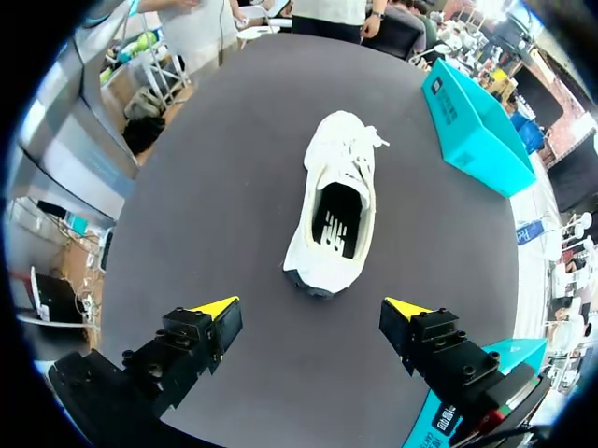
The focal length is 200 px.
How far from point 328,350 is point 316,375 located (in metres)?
0.044

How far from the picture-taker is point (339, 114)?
282 millimetres

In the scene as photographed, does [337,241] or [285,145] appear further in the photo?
[285,145]

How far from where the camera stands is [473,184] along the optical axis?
0.357m

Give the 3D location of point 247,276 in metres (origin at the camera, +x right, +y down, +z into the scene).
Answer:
(-0.089, 0.064, 0.253)

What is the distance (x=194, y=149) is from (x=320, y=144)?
24.5cm

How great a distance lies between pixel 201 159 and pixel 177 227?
13.0cm

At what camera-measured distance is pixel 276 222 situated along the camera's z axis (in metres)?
0.280

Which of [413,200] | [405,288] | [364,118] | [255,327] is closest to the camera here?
[255,327]

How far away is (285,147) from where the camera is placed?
31.9cm

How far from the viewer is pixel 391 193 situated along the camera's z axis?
0.316 meters

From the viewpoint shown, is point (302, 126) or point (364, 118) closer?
point (302, 126)

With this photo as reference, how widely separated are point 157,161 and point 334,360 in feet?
1.550

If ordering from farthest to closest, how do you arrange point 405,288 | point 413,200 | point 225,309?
point 413,200 > point 405,288 > point 225,309

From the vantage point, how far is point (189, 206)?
271mm

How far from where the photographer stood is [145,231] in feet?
0.818

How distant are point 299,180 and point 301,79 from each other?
0.312m

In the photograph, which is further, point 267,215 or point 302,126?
point 302,126

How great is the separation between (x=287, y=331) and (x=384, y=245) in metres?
0.189

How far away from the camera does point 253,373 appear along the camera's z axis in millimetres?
212

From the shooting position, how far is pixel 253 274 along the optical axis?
0.255m

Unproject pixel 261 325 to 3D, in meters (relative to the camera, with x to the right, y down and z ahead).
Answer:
(-0.069, 0.129, 0.236)

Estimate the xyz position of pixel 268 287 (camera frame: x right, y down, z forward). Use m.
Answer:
(-0.059, 0.079, 0.252)
